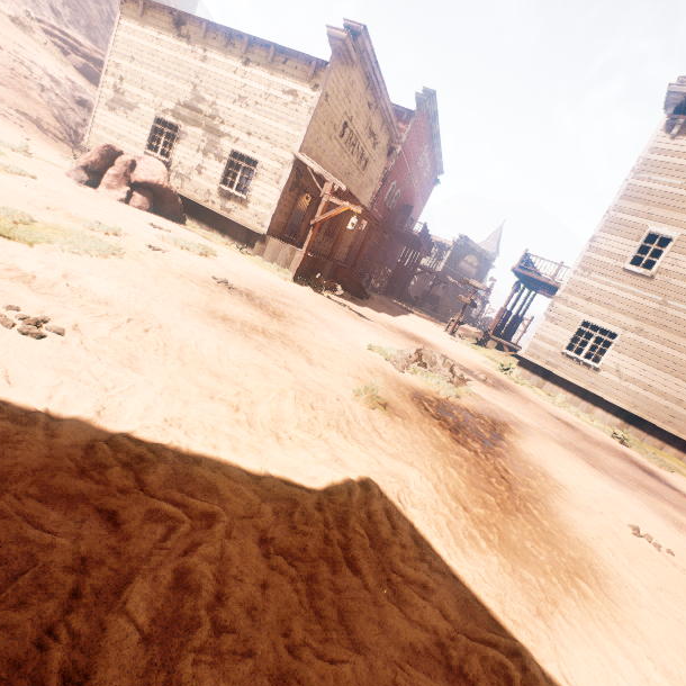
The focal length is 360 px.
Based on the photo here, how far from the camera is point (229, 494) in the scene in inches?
89.7

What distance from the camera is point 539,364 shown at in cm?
1530

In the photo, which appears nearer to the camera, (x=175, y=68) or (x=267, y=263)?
(x=267, y=263)

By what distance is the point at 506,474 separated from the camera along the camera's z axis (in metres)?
4.71

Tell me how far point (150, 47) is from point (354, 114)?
8.69m

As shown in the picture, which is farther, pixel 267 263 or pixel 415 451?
pixel 267 263

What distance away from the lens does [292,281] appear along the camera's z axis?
12.3 meters

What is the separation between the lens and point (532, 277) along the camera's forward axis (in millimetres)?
19322

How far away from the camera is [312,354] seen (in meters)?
5.64

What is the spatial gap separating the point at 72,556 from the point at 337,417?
2.66m

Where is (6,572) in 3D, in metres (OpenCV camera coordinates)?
(-1.33, 0.91, 1.42)

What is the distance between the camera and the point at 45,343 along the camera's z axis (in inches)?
113

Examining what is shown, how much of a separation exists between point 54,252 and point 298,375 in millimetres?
3845

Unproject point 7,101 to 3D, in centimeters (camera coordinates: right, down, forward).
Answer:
(-1703, -1224, 1811)

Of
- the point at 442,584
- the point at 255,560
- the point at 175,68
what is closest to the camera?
the point at 255,560

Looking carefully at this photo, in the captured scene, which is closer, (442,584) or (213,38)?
(442,584)

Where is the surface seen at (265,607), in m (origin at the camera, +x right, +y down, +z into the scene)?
(-0.37, 1.26, 1.73)

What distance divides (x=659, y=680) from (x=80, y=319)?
17.6 feet

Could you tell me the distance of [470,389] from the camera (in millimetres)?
8588

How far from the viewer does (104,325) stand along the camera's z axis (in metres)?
3.55

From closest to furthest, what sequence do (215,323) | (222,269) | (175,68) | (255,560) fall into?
(255,560) < (215,323) < (222,269) < (175,68)

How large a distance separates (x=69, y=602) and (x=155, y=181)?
14.0 metres

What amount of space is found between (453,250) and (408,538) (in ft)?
138
